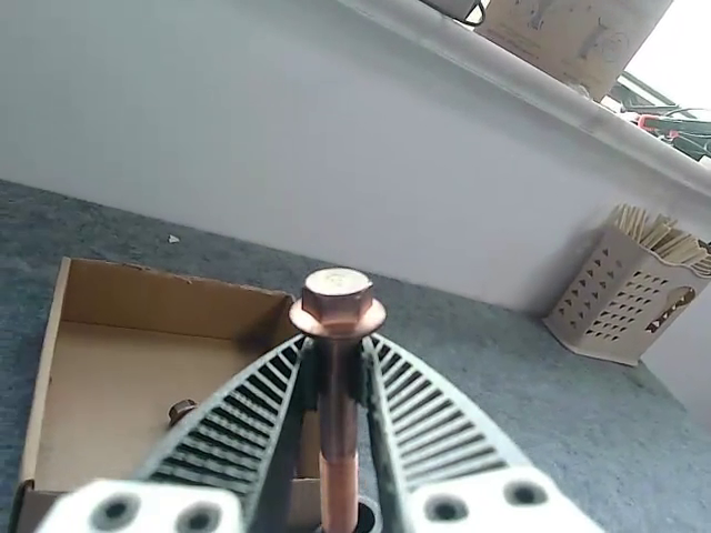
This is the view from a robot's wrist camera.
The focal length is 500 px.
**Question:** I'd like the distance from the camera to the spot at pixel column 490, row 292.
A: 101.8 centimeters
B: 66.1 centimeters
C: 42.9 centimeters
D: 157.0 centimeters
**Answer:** B: 66.1 centimeters

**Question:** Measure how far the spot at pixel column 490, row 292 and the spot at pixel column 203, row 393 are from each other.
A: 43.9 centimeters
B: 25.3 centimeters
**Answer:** A: 43.9 centimeters

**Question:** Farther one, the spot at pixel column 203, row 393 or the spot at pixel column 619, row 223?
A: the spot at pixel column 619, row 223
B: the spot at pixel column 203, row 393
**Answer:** A: the spot at pixel column 619, row 223

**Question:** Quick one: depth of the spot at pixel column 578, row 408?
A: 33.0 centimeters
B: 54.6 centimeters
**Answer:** B: 54.6 centimeters

